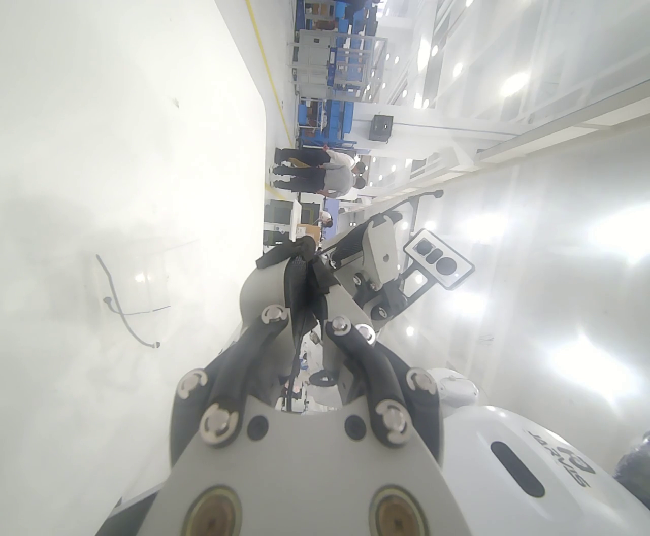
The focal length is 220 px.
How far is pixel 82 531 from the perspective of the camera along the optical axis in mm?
194

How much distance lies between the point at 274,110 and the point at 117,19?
12.217 feet

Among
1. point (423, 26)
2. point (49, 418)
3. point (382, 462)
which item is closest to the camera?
point (382, 462)

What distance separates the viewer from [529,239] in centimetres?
367.6

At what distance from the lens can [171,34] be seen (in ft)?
0.84

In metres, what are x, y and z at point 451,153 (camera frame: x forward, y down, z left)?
(4.266, -2.121, -2.606)

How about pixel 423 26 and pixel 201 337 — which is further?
pixel 423 26

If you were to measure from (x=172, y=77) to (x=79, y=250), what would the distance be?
0.747 feet

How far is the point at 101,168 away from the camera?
187mm

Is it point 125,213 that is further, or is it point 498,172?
point 498,172

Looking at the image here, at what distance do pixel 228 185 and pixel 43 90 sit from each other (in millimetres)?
314

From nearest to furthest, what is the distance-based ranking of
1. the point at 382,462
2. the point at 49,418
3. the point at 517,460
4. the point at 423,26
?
the point at 382,462 < the point at 49,418 < the point at 517,460 < the point at 423,26

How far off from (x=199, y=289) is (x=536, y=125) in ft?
16.87

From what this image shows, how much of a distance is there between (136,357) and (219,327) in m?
0.22

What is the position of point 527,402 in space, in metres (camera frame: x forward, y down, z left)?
(3.593, 2.158, -3.403)

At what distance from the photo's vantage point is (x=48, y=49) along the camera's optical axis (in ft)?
0.48

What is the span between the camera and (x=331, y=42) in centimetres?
381.2

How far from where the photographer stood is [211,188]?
382 millimetres

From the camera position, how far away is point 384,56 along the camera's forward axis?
4.14m

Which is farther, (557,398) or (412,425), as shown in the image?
(557,398)

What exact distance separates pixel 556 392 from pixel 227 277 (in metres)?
5.00

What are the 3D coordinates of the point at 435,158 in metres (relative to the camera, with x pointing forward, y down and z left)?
(4.626, -2.207, -2.515)

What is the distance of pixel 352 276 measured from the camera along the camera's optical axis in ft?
0.63
